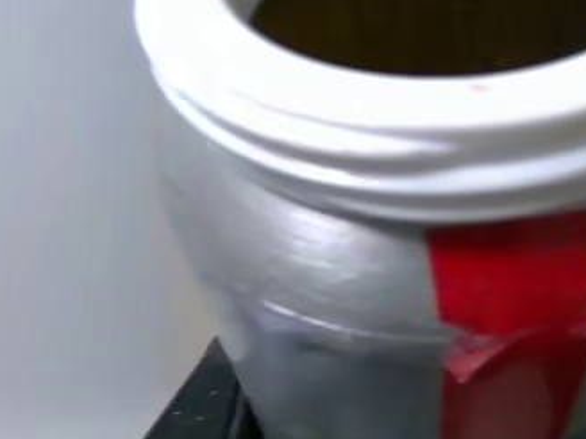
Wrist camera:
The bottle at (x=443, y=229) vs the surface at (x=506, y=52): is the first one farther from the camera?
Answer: no
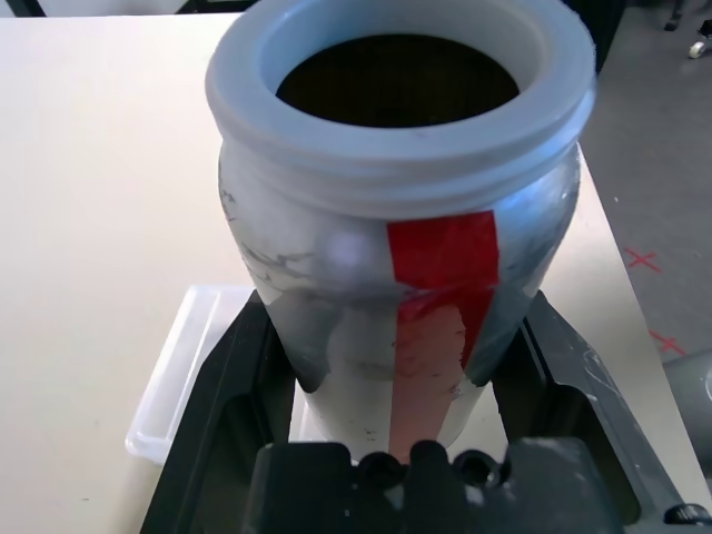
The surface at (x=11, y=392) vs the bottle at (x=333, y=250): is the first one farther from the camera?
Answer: yes
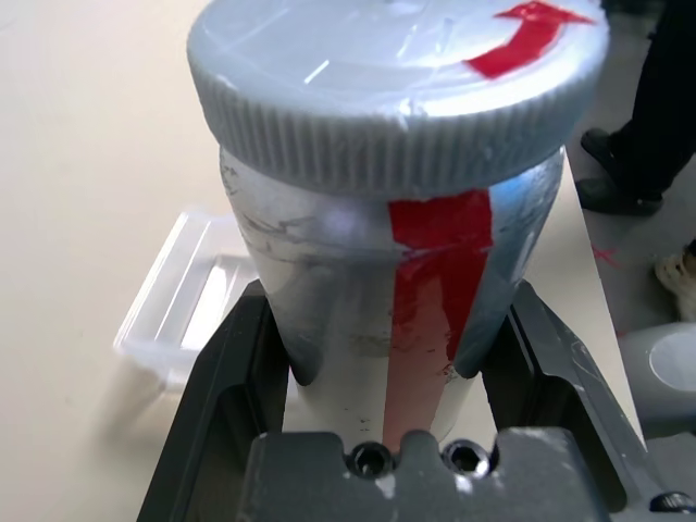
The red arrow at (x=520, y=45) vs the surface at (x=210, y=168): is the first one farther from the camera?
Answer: no
